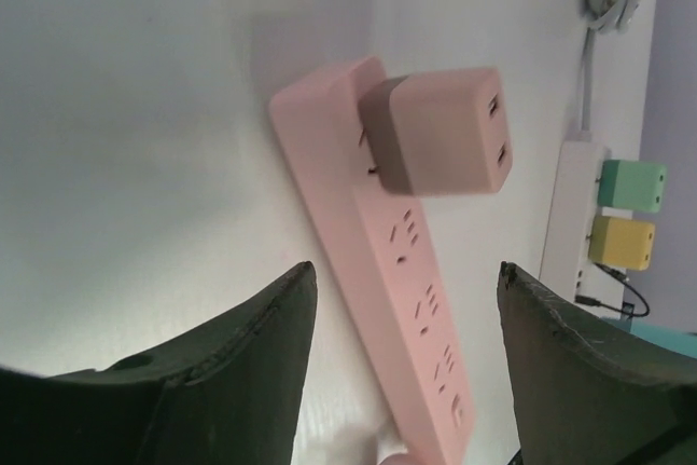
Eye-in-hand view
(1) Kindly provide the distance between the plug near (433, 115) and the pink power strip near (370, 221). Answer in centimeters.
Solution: 4.9 centimeters.
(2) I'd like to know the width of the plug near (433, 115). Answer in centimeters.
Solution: 4.9 centimeters.
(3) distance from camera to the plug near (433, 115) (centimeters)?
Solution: 15.1 centimeters.
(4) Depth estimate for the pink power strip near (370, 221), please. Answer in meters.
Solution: 0.178 meters.
